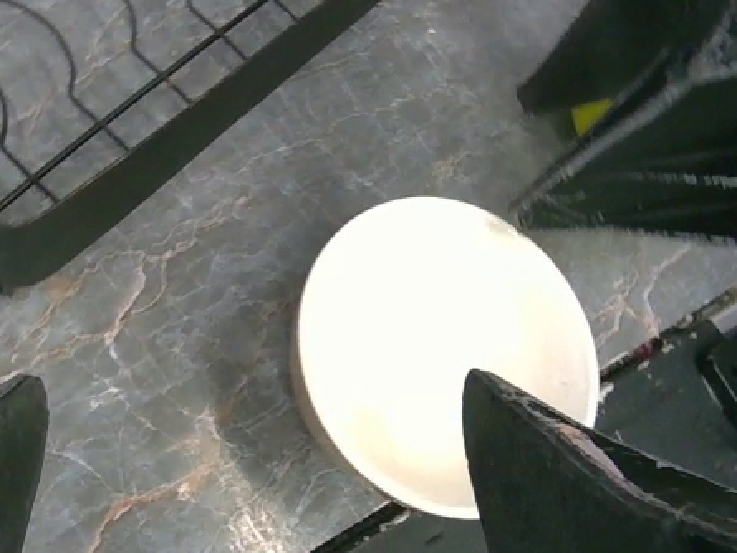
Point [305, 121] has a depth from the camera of 33.9 centimeters.
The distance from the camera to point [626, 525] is 8.6 centimeters.
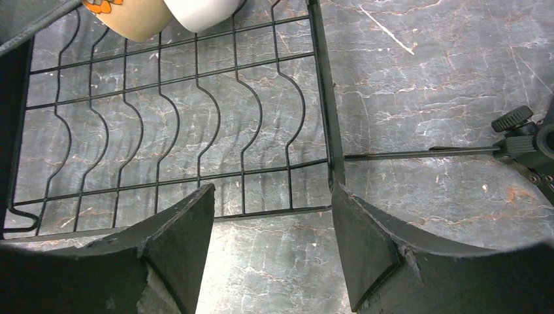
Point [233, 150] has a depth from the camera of 24.7 centimeters.
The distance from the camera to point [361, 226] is 9.6 centimeters.
